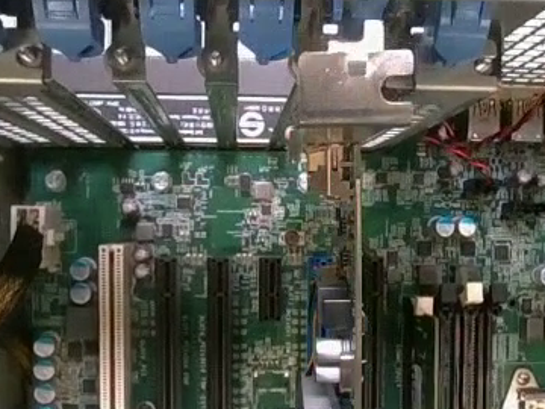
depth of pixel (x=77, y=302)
9.0 inches.
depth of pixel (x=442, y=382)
9.5 inches.
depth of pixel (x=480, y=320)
9.5 inches.
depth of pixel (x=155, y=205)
9.5 inches.
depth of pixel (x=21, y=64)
5.2 inches.
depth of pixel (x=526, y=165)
9.8 inches.
